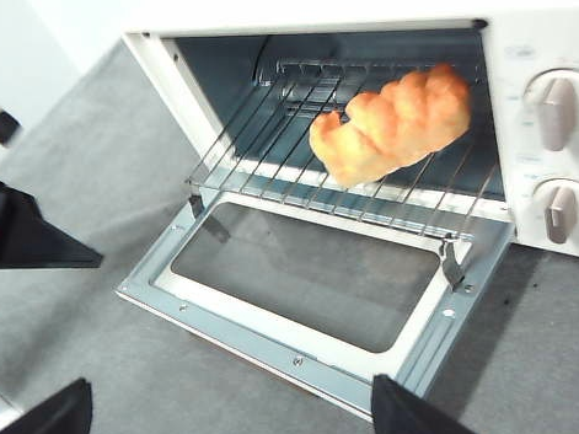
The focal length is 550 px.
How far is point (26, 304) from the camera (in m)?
0.627
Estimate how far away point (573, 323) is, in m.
0.356
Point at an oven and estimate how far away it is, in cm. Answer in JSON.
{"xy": [332, 284], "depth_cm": 46.0}
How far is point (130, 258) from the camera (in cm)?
59.8
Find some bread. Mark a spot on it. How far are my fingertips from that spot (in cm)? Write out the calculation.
Where the fingertips would meet: at (233, 394), depth: about 12.3 cm
Bread: at (403, 122), depth: about 36.6 cm
Forward = object depth - fingertip depth = 36.6 - 12.3 = 24.3 cm
Right of the fingertips: about 11.4 cm
Down from the fingertips: about -12.1 cm
Total distance = sqrt(forward^2 + right^2 + down^2) = sqrt(24.3^2 + 11.4^2 + (-12.1)^2) = 29.4 cm
